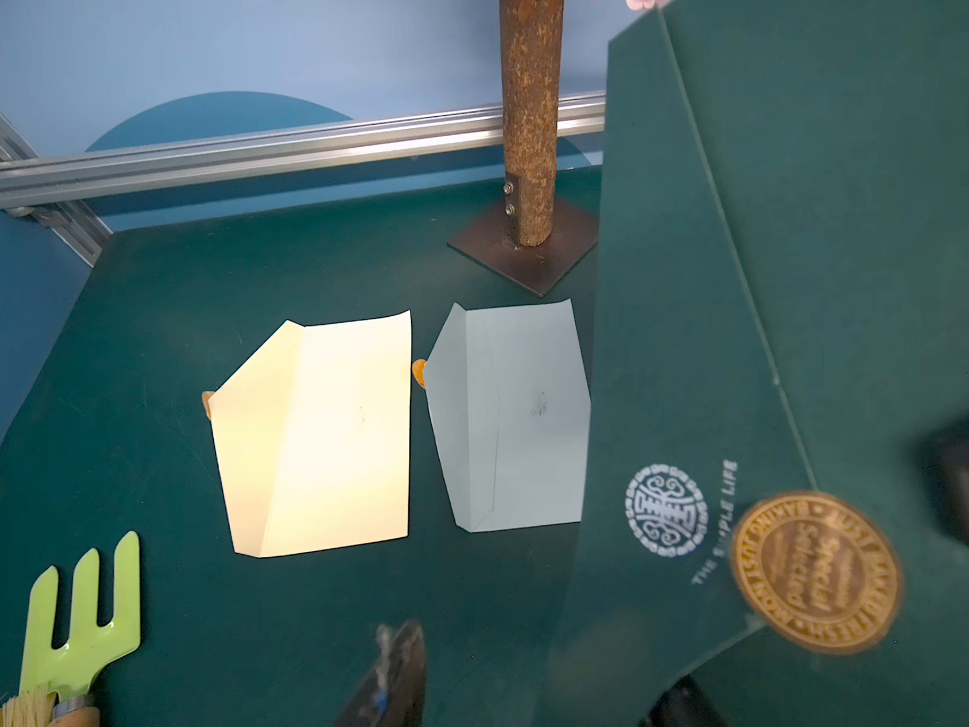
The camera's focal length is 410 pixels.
- If the dark green envelope at pixel (857, 251) started tipping sideways toward the rough brown trunk, which side of the dark green envelope at pixel (857, 251), right or left as the camera sees it, would need a brace?
- left
- If the cream envelope at pixel (309, 412) were picked up and set down right beside the dark green envelope at pixel (857, 251), would it have moved mostly toward the camera or away from the camera?
- toward the camera
- Going left to right through the image, is the cream envelope at pixel (309, 412) the first of the cream envelope at pixel (309, 412) and the rough brown trunk you would count?
- yes
- After a horizontal mirror of the image, is the dark green envelope at pixel (857, 251) found to the left or right of the cream envelope at pixel (309, 412)?
- left
- Suppose you skip the dark green envelope at pixel (857, 251) except when it is farther from the camera than the rough brown trunk. Do you skip the dark green envelope at pixel (857, 251)?
- yes
